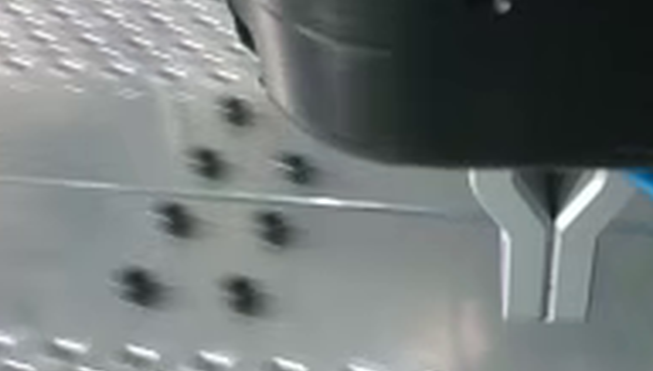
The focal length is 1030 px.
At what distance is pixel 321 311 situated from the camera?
287mm

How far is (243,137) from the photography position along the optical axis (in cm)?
35.9

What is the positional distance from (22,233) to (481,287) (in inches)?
5.59

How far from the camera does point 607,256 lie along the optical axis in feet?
0.953

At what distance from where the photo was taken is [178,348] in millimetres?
281

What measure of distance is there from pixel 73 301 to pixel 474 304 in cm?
11.3

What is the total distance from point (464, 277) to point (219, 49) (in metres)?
0.163

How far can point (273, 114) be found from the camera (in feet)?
1.209

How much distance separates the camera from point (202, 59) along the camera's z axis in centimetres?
40.5

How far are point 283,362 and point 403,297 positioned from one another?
0.038 meters

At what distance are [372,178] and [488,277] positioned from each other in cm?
6.1

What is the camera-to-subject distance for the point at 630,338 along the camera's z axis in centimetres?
26.3

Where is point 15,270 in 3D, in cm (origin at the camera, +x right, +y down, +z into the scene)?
(-8.9, 2.5, 31.5)

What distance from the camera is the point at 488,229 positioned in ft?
1.005

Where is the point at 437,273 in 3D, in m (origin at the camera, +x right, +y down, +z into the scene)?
(0.031, 0.025, 0.293)

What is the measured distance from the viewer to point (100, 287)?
30.6cm

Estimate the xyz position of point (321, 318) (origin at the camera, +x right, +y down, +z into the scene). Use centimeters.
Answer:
(-0.1, 3.6, 28.4)

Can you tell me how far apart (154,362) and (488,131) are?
20.7 cm
